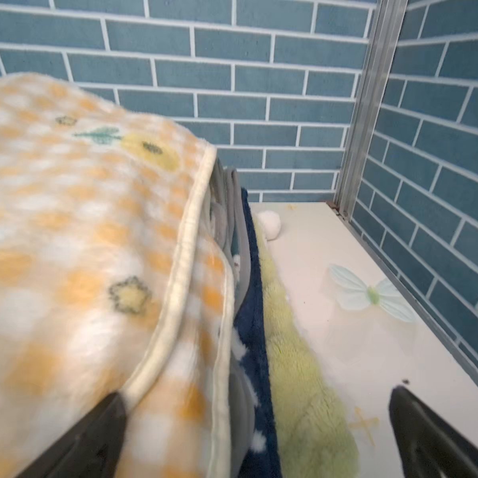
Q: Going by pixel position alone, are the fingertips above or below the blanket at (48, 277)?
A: below
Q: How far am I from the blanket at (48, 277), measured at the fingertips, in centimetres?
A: 8.4
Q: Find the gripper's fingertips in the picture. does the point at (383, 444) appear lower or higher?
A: lower
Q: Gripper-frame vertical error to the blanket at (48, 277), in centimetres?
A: up 3.4
